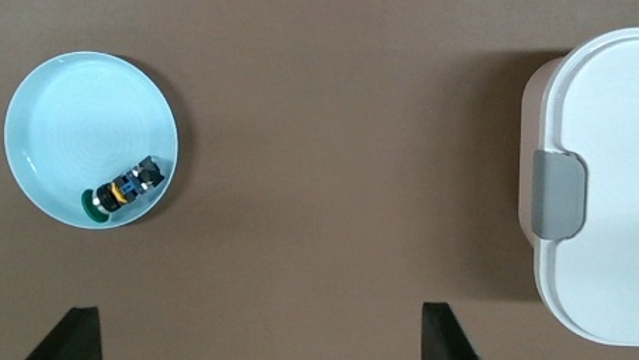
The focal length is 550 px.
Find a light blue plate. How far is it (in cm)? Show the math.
Location: (69, 120)
Edge pixels: (91, 52), (91, 228)
Apparent span = 228 − 52 = 176 px
Physical span ≈ 18.2 cm
Depth = focal length × physical span / apparent span = 550 × 18.2 / 176 = 56.9 cm
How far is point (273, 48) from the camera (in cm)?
54.5
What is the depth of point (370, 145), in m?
0.549
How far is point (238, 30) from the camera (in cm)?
54.6
